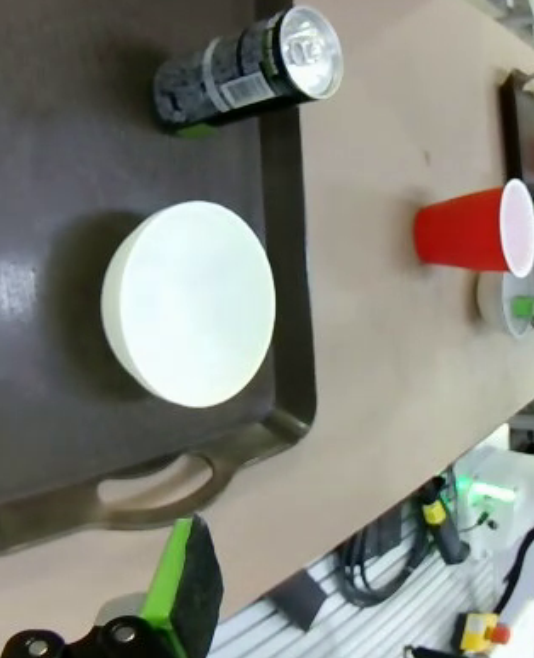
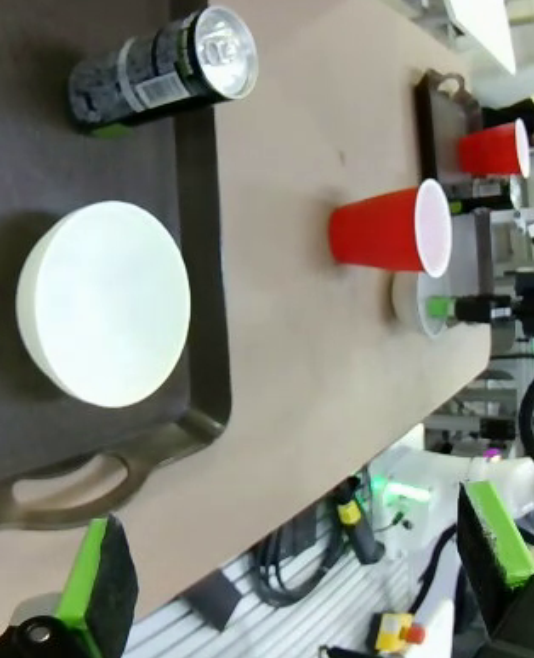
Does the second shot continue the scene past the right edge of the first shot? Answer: yes
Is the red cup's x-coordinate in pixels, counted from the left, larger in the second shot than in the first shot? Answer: no
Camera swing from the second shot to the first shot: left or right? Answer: left
